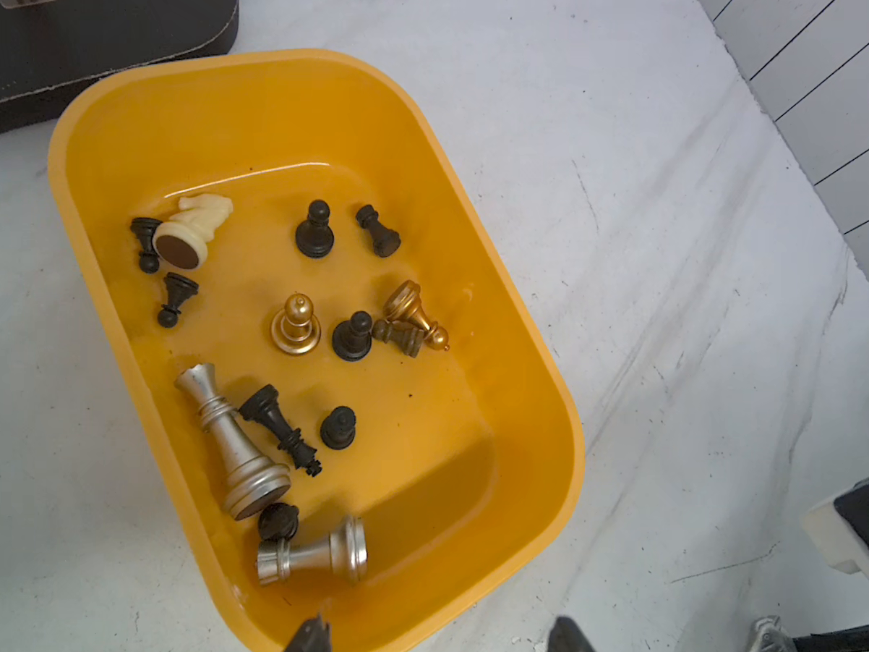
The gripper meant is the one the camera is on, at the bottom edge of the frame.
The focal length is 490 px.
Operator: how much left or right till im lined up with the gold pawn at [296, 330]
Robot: left: 6.2 centimeters
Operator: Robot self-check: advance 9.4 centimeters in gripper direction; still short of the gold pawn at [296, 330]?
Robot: yes
